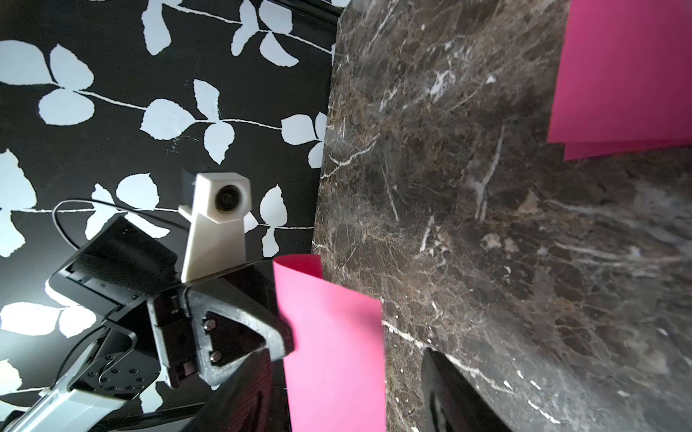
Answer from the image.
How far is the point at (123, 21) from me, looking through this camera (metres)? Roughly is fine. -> 0.48
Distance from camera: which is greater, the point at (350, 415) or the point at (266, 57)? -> point at (266, 57)
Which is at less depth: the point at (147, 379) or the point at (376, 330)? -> point at (376, 330)
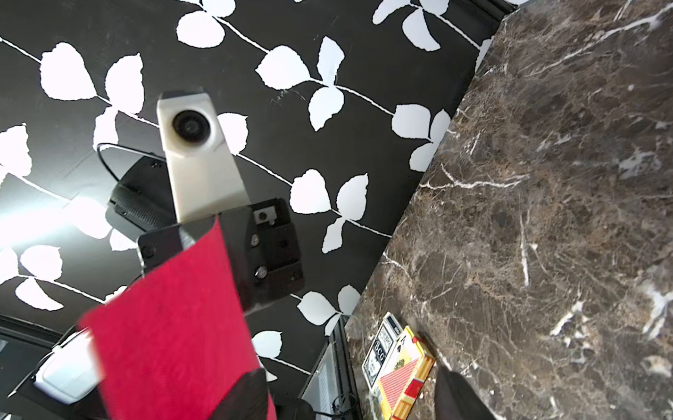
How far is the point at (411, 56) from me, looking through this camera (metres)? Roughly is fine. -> 0.66
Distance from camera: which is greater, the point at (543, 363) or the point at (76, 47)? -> point at (76, 47)
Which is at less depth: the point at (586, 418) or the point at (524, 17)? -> point at (586, 418)
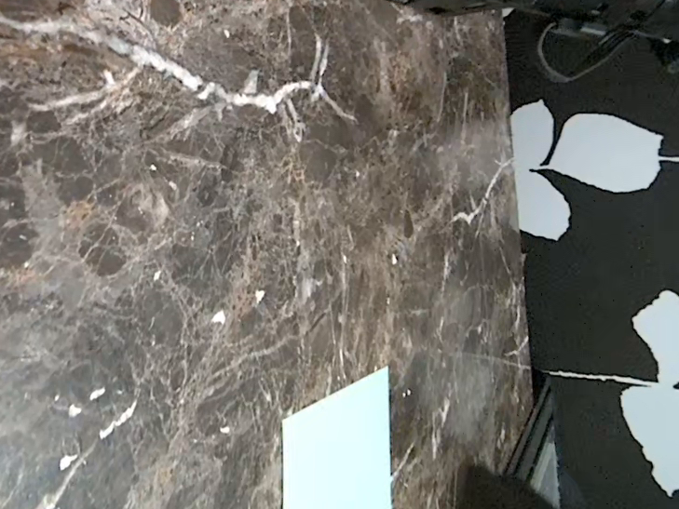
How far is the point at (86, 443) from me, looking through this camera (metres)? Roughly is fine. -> 0.18
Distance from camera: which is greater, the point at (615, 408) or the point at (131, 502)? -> point at (615, 408)
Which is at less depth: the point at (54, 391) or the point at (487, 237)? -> point at (54, 391)
